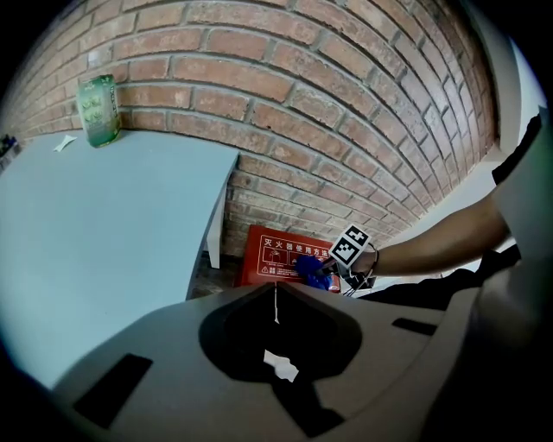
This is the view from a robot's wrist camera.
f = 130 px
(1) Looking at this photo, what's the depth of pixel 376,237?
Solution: About 0.640 m.
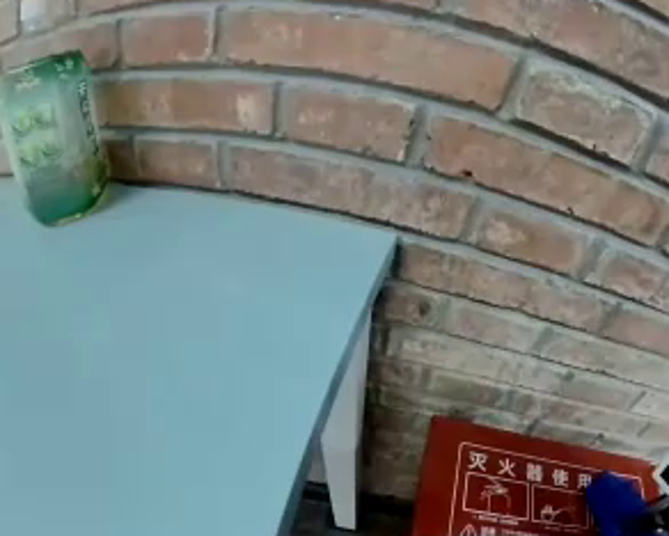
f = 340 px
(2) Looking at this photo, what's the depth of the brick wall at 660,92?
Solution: About 0.192 m.
